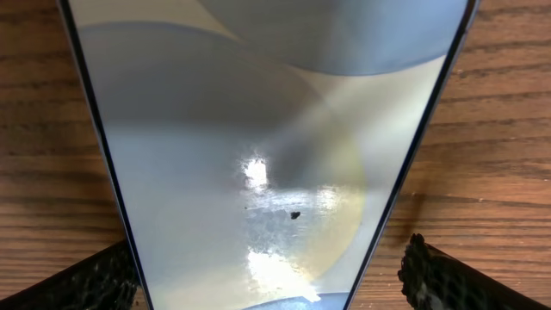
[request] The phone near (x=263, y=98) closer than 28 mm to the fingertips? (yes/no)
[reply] no
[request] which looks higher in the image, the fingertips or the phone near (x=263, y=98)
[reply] the phone near (x=263, y=98)
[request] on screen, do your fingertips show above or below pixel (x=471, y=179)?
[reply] below
